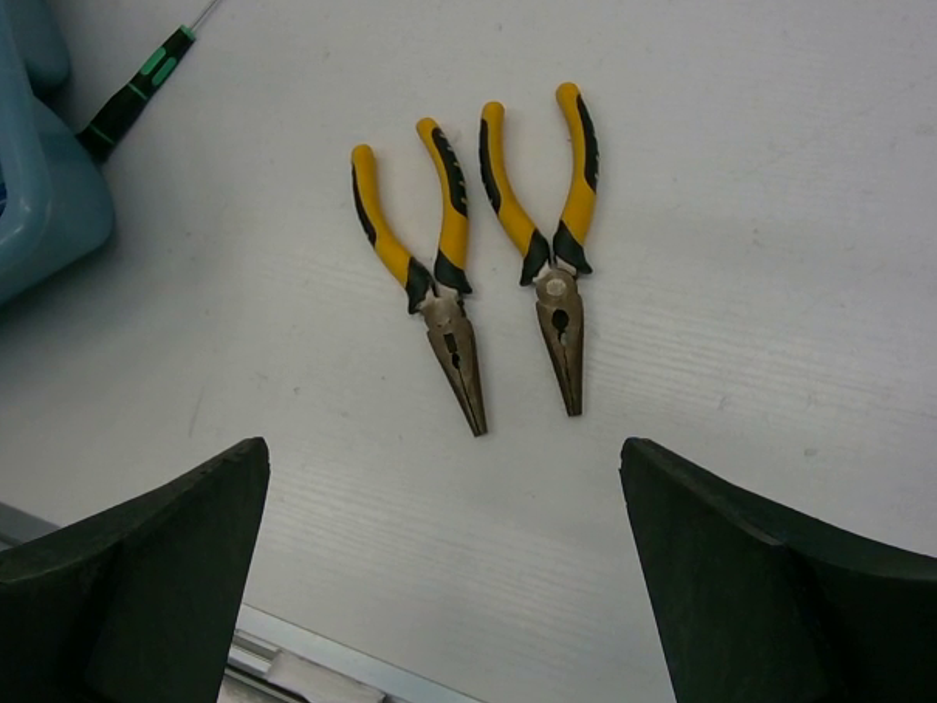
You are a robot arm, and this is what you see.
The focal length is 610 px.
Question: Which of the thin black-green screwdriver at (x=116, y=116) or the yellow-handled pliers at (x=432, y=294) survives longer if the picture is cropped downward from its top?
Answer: the yellow-handled pliers

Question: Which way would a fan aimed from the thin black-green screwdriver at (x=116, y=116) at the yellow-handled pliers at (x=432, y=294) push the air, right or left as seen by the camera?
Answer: right

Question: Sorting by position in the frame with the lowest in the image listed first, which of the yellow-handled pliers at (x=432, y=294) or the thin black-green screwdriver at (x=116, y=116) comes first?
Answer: the yellow-handled pliers

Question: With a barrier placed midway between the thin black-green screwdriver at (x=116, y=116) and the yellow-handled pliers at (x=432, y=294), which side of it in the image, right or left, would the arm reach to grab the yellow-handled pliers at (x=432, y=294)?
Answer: right

